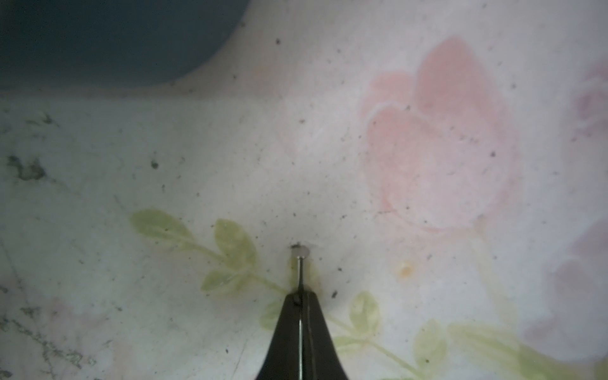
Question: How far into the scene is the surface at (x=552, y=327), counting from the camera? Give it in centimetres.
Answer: 10.2

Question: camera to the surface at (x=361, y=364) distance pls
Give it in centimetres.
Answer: 10.8

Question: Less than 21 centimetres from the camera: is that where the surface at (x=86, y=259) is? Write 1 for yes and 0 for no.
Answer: 1

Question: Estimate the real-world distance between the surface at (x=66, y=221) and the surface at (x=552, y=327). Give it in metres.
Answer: 0.221

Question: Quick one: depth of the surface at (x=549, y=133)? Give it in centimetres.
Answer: 7.7

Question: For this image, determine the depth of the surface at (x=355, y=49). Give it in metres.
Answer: 0.069

